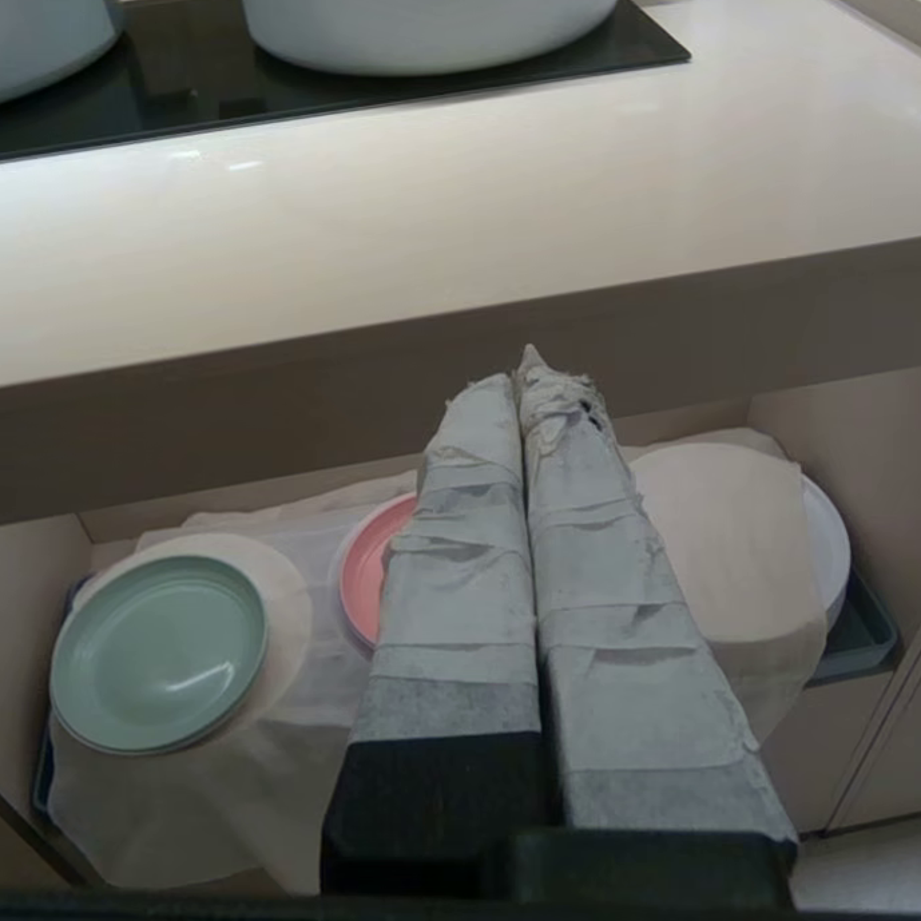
Across the image, toward the light-blue plate @ (161, 642), which way does the pink plate @ (364, 548) need to go? Left or right?
left
Is the light-blue plate @ (161, 642) less than 400 millimeters wide from edge to edge? Return a boolean.
true
